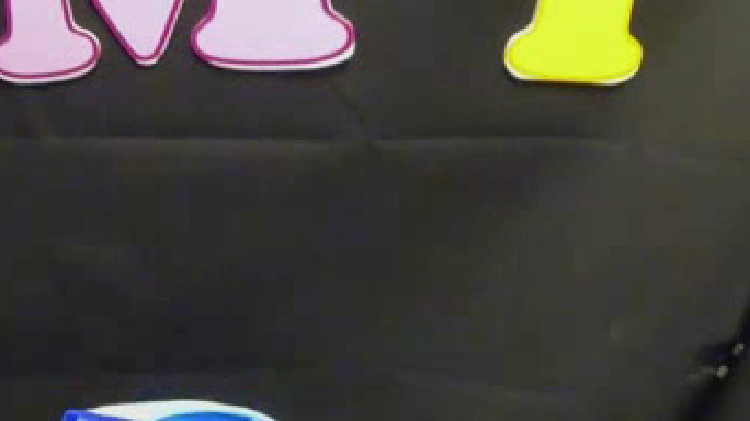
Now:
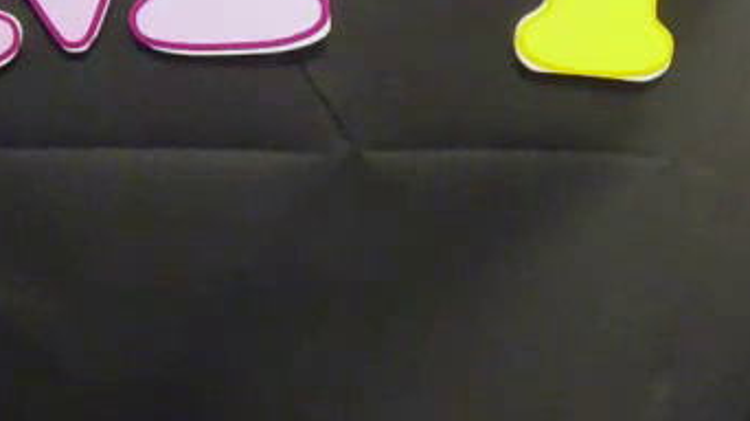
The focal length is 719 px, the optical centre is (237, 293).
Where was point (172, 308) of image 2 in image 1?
[226, 263]
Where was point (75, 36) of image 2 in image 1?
[145, 51]
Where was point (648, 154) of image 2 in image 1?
[616, 140]
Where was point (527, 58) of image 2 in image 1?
[515, 68]
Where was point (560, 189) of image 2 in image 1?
[538, 173]
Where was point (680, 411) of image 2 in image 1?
[636, 347]
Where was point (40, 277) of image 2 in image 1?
[119, 240]
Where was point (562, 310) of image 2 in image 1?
[537, 266]
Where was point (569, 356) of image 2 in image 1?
[541, 301]
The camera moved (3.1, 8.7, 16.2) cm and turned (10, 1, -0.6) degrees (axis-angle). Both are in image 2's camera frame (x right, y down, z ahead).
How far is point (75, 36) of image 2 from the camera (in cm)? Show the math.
Same point in image 1: (145, 51)
Lens distortion: too large to triangulate
Depth ≈ 54.8 cm
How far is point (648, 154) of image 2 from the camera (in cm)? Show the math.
Same point in image 1: (616, 140)
Lens distortion: too large to triangulate
Depth ≈ 56.4 cm
